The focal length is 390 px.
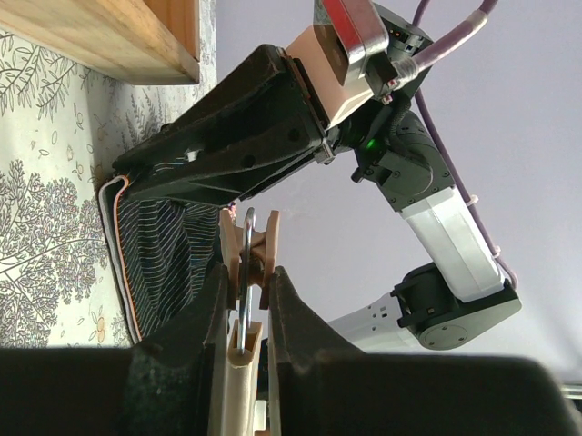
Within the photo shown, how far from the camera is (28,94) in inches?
6.36

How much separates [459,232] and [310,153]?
21.5 centimetres

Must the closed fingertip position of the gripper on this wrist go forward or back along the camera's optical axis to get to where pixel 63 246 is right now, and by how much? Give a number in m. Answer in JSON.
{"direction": "forward", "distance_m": 0.043}

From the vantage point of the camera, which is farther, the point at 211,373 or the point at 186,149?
the point at 186,149

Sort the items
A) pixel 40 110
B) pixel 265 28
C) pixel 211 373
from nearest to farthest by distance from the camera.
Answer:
1. pixel 211 373
2. pixel 40 110
3. pixel 265 28

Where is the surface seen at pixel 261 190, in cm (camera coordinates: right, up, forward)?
(-2.3, 2.1, 29.1)

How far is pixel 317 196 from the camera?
873 mm

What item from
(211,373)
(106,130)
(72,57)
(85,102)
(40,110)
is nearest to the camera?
(211,373)

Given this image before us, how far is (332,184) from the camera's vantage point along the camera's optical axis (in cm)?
86.8

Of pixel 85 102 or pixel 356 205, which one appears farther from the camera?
pixel 356 205

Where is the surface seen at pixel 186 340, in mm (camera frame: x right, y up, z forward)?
(-21, -24, 76)

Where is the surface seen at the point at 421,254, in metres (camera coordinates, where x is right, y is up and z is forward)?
(0.298, -0.085, 0.928)

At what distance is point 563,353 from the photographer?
1.02 m

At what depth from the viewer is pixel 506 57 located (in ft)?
2.69

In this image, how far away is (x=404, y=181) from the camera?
1.124 feet

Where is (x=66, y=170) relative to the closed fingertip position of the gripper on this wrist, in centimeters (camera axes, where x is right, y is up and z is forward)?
(-10.2, 4.6, 4.7)

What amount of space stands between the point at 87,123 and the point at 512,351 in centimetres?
111.4

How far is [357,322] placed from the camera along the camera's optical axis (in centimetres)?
55.4

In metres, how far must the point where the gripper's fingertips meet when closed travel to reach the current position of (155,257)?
0.17

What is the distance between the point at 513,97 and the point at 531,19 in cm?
14.6

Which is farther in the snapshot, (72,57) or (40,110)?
(72,57)

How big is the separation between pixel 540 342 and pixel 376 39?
1.07 m

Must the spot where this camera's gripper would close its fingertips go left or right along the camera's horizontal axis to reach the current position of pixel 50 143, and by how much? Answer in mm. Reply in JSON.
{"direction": "left", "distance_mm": 101}

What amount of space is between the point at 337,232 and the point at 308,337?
2.709ft

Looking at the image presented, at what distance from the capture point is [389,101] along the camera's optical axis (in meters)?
0.31

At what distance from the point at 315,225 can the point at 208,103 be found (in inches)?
26.21

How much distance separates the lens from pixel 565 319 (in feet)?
3.27
